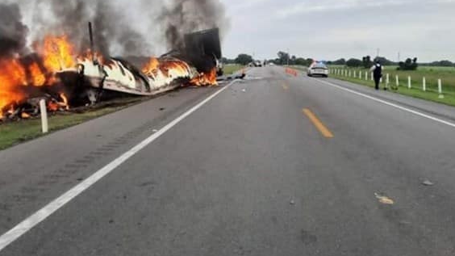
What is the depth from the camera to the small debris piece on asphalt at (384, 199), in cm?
438.3
